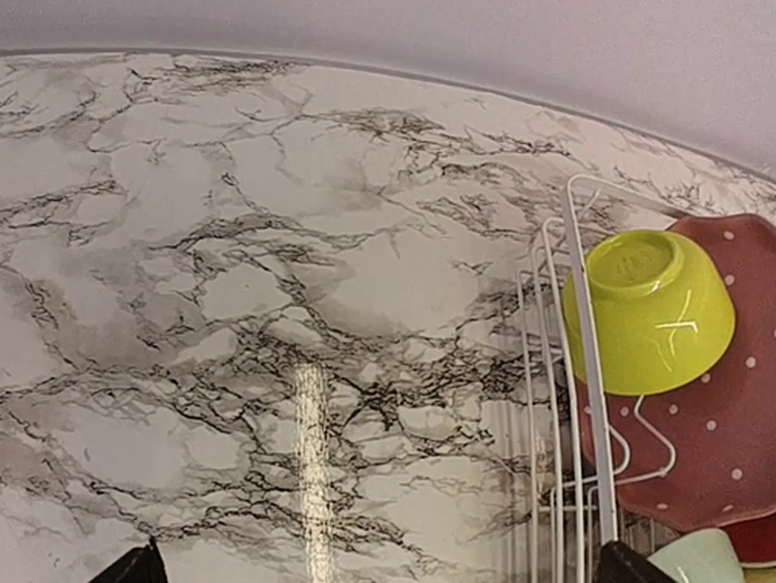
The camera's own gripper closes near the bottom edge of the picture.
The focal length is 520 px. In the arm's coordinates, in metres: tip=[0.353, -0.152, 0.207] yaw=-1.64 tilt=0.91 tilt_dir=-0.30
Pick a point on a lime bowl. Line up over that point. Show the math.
Lime bowl: pixel (661, 303)
Spot straight below the gripper: (282, 557)
Offset right in the image ~ 0.171 m
Offset up in the image ~ 0.113 m
Image right, in the arm's axes = (cos(yaw), sin(yaw)) = (cos(-1.64), sin(-1.64)) = (-0.069, -0.998)
Image up, in the arm's axes = (-sin(yaw), cos(yaw)) = (0.998, -0.069)
Move = offset right * image right + offset up * image up = 0.171 * (-0.069, -0.998) + 0.113 * (0.998, -0.069) = (0.101, -0.178) m
New position = tip + move = (0.353, -0.152) + (0.101, -0.178) = (0.454, -0.330) m
Distance to move = sqrt(0.101**2 + (-0.178)**2) = 0.205 m
Lined up before moving (within 0.02 m)? 0.205 >= 0.02, so no
